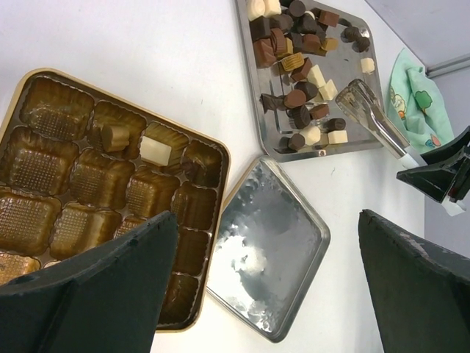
<question>To close up the space between the gripper and the cream cube seen at (155, 150), which way should the gripper move sideways?</question>
<answer>left</answer>
<question>From the camera's viewpoint, is the gripper to the left of the light-brown round?</question>
<answer>no</answer>
<question>Does pushing the gripper 11 inches ahead make its fingertips undershoot the light-brown round?</question>
<answer>no</answer>
